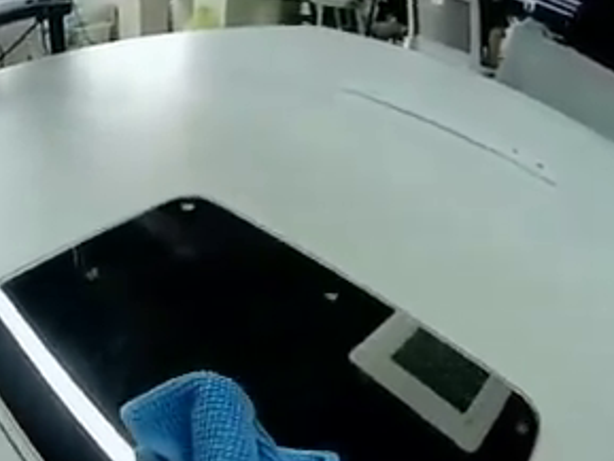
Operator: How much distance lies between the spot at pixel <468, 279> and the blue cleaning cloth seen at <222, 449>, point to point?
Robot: roughly 7.6 inches
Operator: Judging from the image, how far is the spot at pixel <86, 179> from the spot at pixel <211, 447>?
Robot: roughly 9.4 inches
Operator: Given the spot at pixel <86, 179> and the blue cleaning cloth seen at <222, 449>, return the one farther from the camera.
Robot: the spot at pixel <86, 179>
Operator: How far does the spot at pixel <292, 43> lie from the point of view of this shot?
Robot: roughly 34.2 inches
